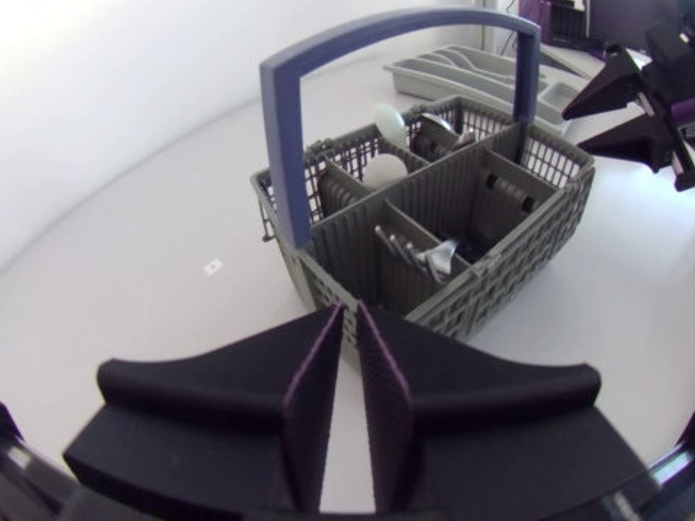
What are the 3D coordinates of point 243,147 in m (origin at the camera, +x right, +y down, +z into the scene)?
(-0.171, -0.182, 0.495)

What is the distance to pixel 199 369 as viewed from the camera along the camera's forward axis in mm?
51

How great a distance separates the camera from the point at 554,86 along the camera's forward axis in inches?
20.04

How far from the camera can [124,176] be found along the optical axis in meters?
0.50

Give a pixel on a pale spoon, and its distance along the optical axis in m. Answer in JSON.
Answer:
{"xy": [393, 128], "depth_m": 0.238}

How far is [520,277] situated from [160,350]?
0.31 meters

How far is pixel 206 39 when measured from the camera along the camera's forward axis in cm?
49.2

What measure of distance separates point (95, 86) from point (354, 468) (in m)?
0.65

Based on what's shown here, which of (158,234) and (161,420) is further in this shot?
(158,234)

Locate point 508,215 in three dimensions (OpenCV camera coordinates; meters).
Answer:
(0.126, -0.034, 0.234)

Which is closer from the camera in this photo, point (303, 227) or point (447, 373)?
point (447, 373)

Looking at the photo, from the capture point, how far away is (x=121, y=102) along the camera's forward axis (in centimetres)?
43.9

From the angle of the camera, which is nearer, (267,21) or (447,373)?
(447,373)

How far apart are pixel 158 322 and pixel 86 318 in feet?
0.39

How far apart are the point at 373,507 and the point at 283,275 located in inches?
8.51

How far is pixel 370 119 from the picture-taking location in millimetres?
509

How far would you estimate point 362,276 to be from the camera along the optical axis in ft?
0.73

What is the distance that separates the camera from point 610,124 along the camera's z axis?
0.47m
